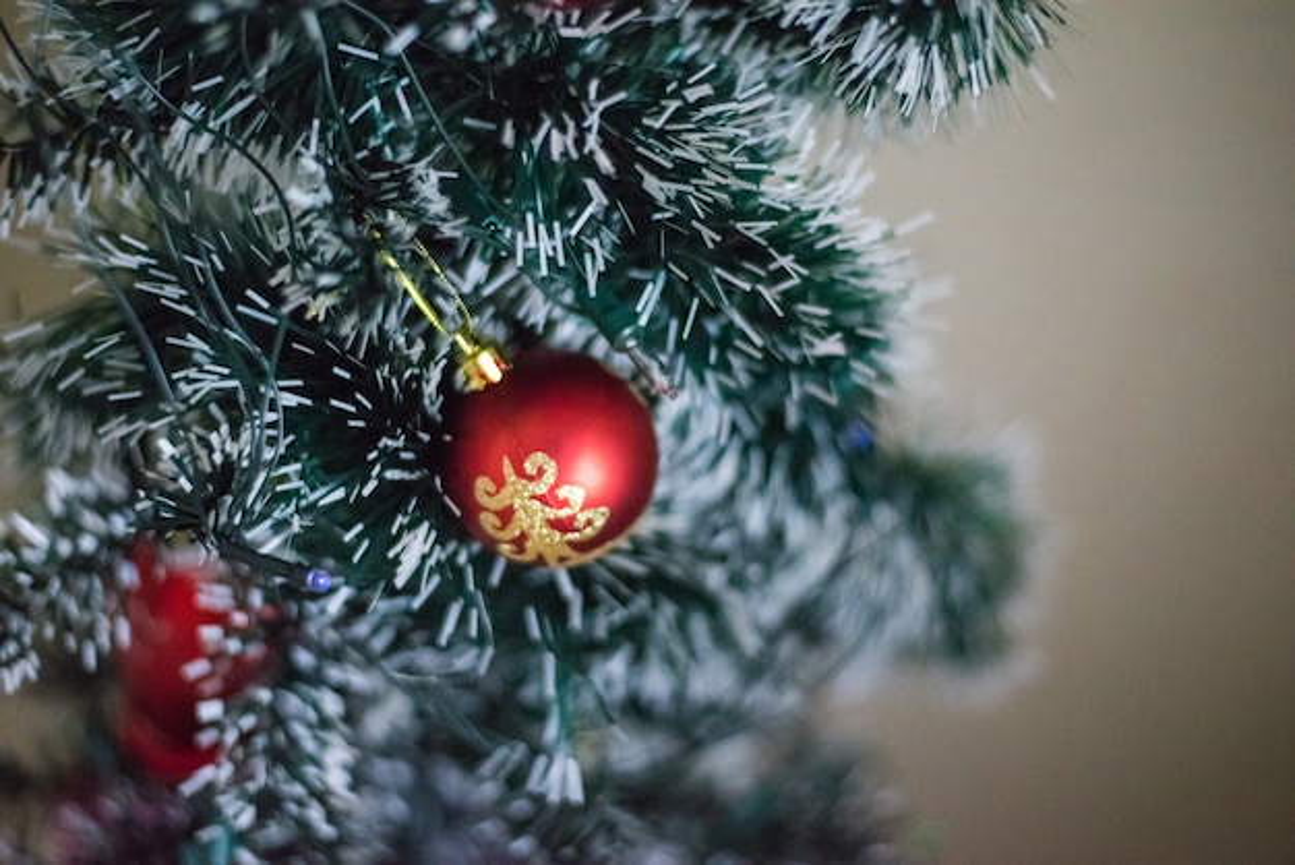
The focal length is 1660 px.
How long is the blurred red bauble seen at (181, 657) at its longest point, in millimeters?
61 millimeters
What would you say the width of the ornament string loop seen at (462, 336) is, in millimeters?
9 millimeters
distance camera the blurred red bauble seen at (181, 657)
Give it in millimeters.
434 millimeters
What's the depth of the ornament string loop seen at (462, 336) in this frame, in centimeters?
38.9 centimeters
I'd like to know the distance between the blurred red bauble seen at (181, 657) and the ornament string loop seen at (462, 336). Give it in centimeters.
12.2 centimeters
